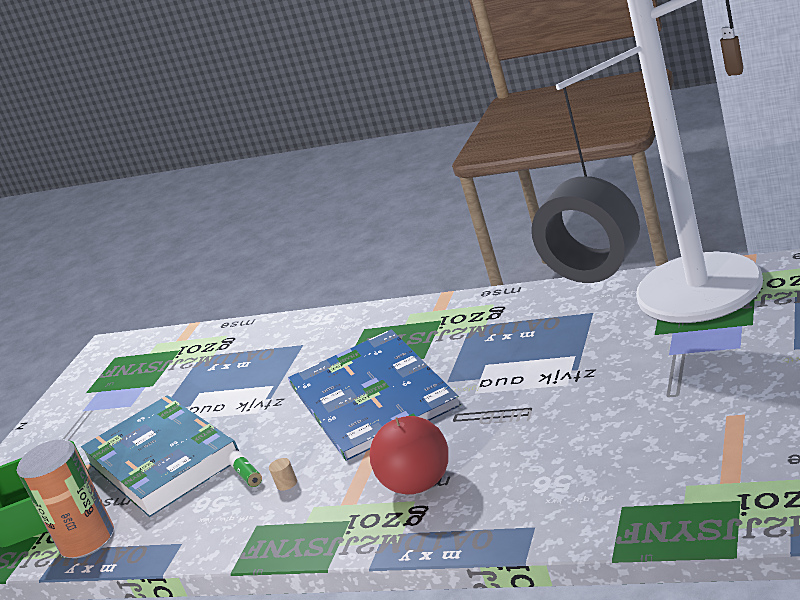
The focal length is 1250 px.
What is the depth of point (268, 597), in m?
2.352
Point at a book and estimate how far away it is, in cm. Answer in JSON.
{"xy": [370, 391], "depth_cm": 150.4}
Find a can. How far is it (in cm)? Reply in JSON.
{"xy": [65, 498], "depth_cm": 135.8}
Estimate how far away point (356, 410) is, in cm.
147.5
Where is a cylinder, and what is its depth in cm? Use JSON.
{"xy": [283, 474], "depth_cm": 138.6}
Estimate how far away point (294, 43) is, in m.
4.340
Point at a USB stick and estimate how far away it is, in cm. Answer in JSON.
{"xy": [731, 52], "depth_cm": 132.4}
